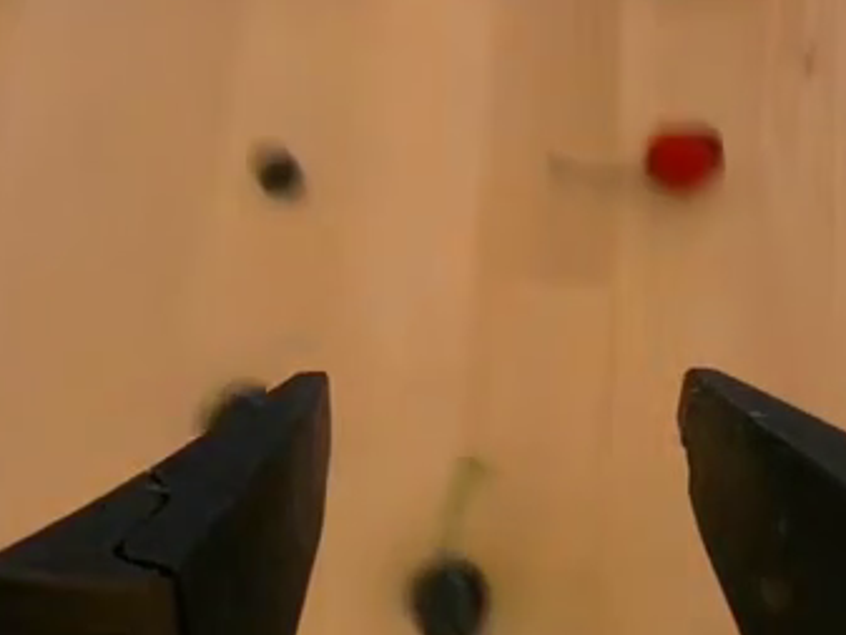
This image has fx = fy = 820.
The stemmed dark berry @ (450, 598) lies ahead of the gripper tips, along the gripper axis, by 9.7 centimetres.
